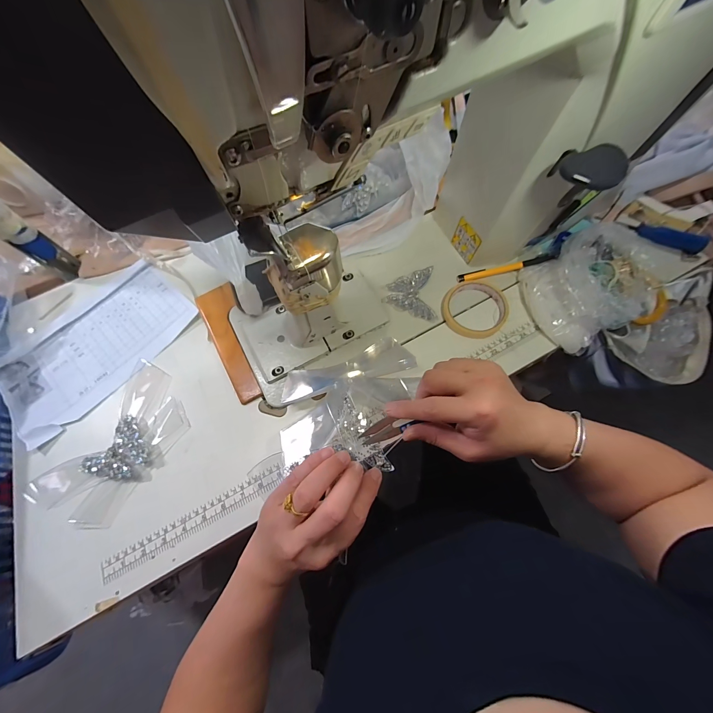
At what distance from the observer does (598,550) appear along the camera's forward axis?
0.445 meters

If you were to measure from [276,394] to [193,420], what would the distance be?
0.396 ft

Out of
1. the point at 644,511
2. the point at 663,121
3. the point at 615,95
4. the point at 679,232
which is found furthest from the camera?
the point at 679,232

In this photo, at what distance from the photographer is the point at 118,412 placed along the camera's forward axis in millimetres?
437

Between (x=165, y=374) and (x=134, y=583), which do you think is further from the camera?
(x=165, y=374)

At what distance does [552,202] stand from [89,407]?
0.690m

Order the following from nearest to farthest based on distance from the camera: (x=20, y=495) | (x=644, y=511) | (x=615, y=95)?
1. (x=615, y=95)
2. (x=644, y=511)
3. (x=20, y=495)

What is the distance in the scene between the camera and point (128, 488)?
15.63 inches

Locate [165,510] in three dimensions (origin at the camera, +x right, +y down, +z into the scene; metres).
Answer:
(-0.240, 0.193, 0.382)

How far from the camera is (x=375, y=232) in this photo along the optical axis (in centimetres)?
49.3

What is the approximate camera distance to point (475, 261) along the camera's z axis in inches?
18.61

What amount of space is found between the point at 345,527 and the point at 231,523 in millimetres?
212

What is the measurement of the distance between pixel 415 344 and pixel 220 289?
344mm

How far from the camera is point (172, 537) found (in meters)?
0.368

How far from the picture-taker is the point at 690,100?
0.309 meters

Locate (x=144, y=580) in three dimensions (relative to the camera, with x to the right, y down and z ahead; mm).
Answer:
(-245, 259, 351)

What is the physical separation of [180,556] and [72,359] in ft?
1.164

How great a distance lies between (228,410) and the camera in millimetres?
427

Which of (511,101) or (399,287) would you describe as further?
(399,287)

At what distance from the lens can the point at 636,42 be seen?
0.201m

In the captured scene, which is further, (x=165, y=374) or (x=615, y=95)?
(x=165, y=374)

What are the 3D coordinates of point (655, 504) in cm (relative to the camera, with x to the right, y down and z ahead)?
(27.3, 13.5, 27.8)

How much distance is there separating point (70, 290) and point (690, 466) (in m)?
0.890
